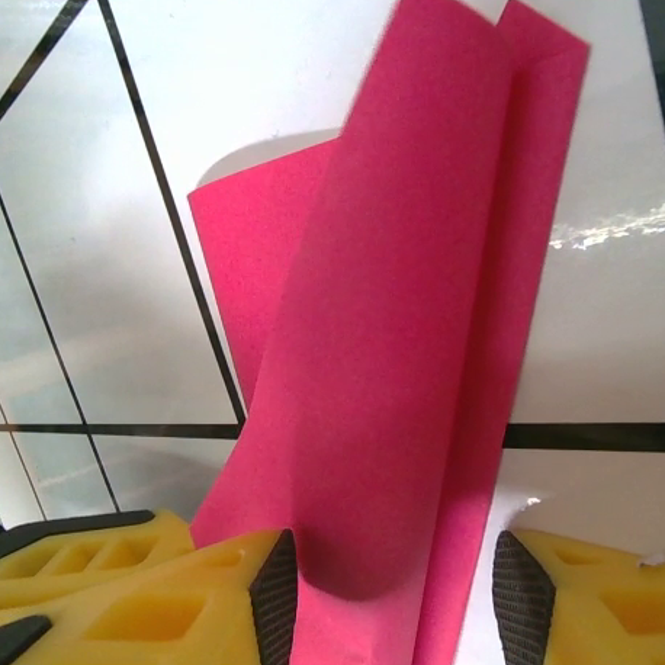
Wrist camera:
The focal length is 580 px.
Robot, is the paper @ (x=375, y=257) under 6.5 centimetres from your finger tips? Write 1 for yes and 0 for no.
1
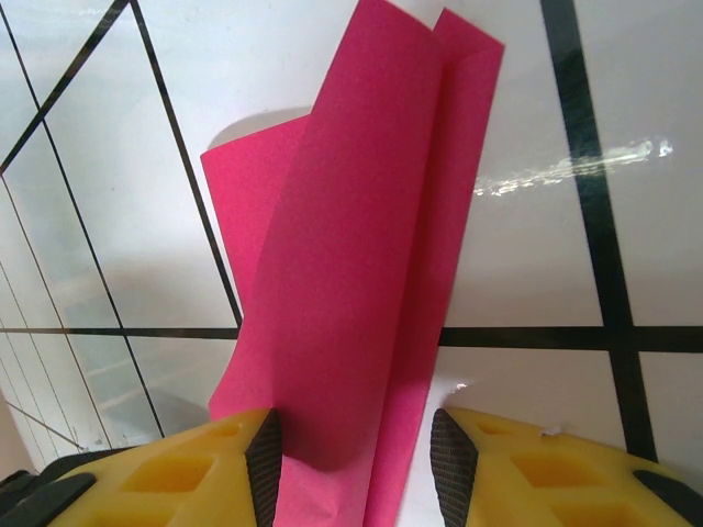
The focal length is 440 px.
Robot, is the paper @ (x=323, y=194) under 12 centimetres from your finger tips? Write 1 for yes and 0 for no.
1
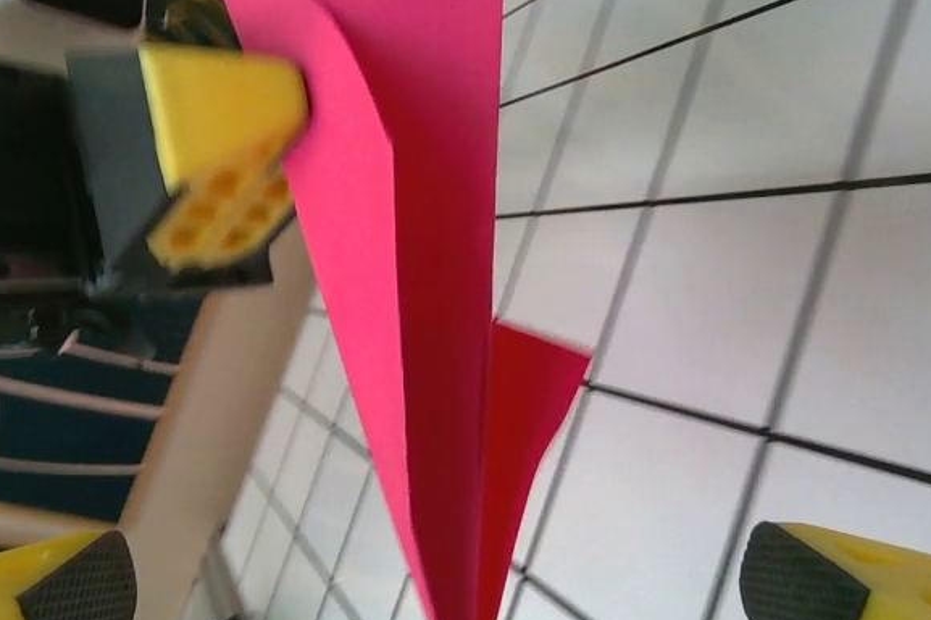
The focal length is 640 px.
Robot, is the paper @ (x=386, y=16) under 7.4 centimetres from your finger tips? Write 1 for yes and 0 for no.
0
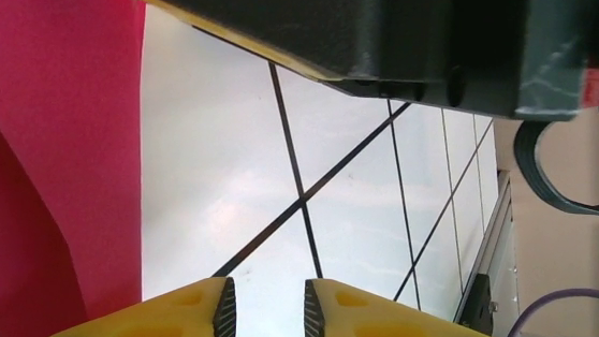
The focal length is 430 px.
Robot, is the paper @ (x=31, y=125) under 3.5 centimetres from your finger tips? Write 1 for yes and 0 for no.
0
